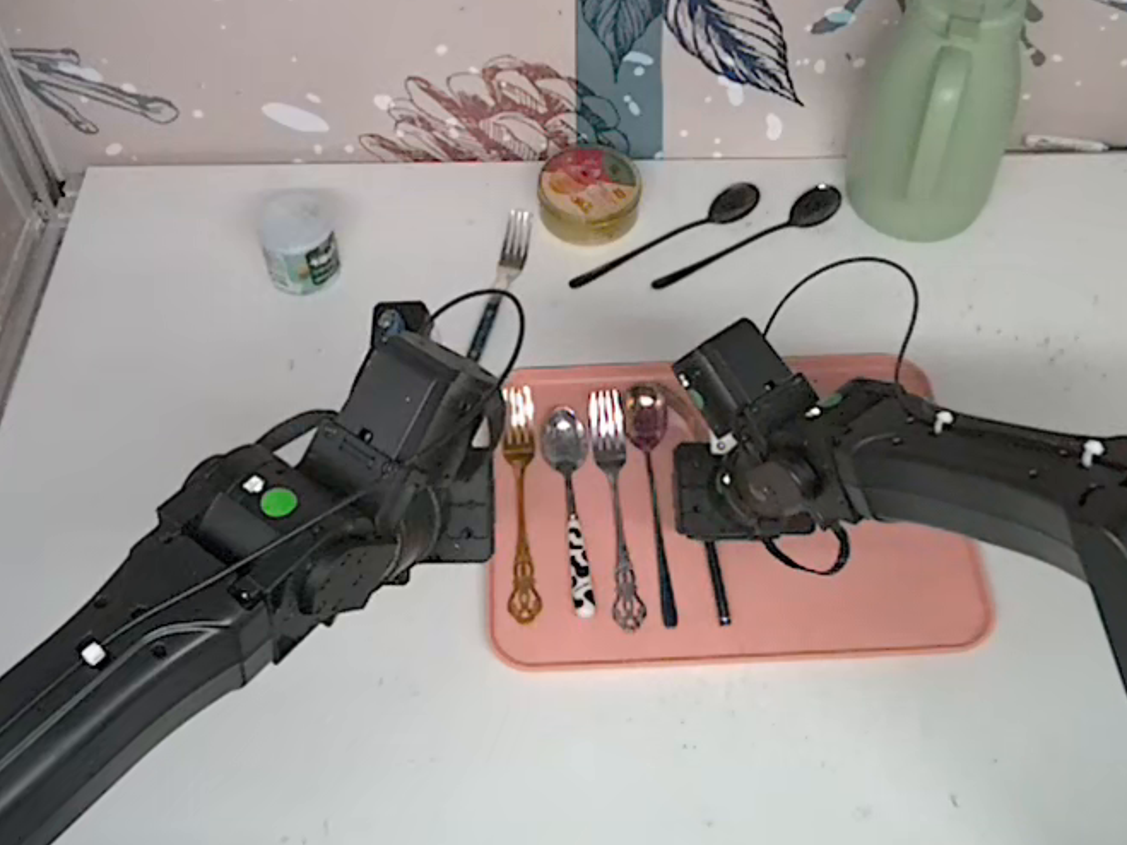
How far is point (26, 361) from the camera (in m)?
1.110
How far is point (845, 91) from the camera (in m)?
1.231
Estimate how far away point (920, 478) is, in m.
0.656
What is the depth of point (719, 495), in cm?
87.0
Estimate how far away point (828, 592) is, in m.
0.931
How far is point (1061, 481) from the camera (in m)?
0.575
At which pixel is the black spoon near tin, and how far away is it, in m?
(739, 199), 1.203 m
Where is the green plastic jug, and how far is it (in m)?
(931, 132), 1.022 m
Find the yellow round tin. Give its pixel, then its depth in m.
(589, 195), 1.170 m
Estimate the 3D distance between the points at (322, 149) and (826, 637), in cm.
68.7
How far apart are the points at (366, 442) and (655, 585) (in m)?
0.428
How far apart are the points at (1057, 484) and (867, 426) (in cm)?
14.0
